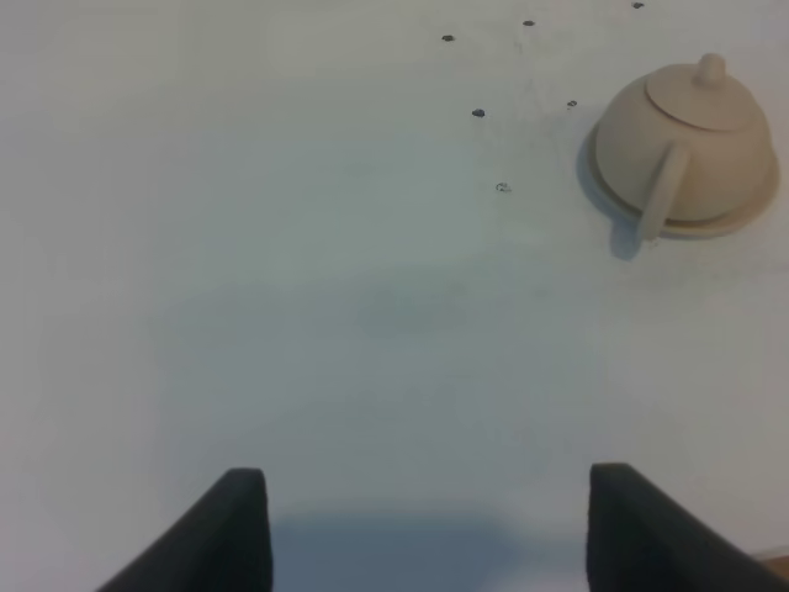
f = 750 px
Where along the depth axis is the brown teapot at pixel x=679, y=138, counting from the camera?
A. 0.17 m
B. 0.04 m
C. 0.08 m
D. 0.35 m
D. 0.35 m
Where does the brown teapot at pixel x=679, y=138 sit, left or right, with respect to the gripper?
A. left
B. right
B. right
